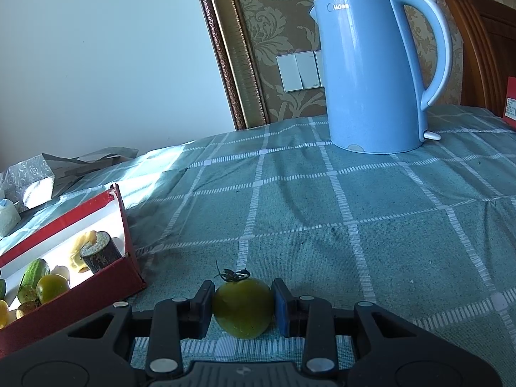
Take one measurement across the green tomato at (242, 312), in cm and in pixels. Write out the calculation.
True size ≈ 3.6 cm
Edge pixels: (242, 339), (244, 269)
Size in pixels = sqrt((244 - 242)^2 + (339 - 269)^2) = 70 px
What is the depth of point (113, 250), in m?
0.22
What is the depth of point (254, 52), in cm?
51.6
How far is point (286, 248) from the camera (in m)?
0.20
